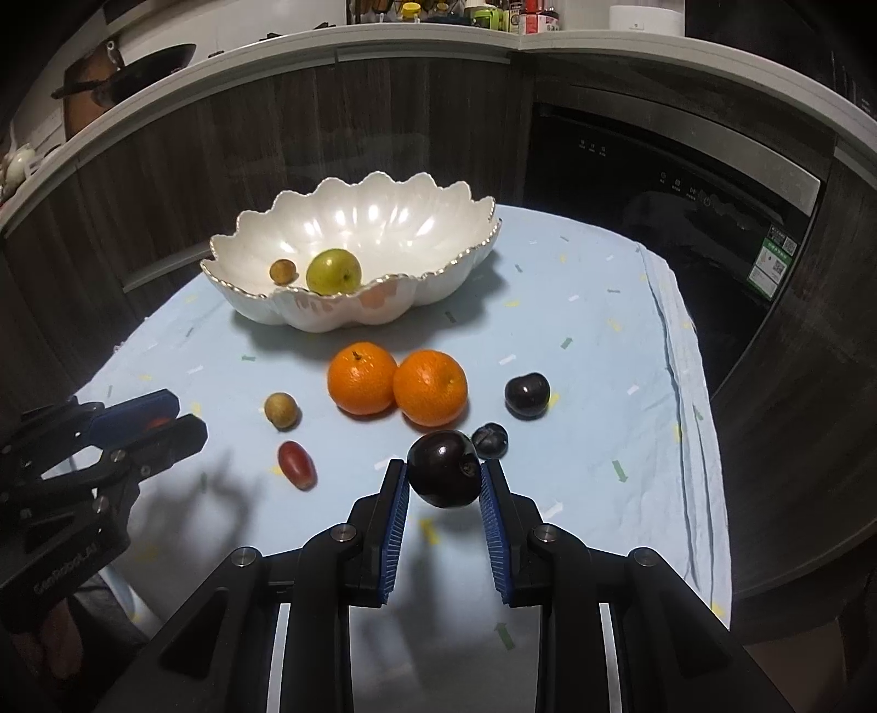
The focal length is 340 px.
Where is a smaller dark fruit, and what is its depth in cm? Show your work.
Pixel: (528, 394)
Endpoints: (506, 403), (550, 390)
Size in the image = √((550 - 506)² + (403 - 390)²) = 46 px
True size ≈ 2.8 cm
Distance from the camera = focal length × true size / size in the image = 340 × 2.8 / 46 = 20.7 cm
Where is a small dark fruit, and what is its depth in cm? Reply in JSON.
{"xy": [443, 469], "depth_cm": 11.0}
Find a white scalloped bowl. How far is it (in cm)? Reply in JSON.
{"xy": [415, 236], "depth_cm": 36.0}
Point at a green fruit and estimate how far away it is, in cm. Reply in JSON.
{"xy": [333, 273], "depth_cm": 24.9}
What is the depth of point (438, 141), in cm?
57.7
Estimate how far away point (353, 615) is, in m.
0.13
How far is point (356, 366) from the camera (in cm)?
19.4
